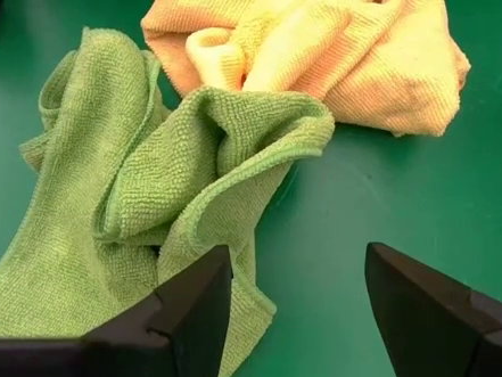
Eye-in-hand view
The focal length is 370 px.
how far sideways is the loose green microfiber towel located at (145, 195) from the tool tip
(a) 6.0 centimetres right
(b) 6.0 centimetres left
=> b
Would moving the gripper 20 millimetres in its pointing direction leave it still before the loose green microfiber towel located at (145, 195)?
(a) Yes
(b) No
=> a
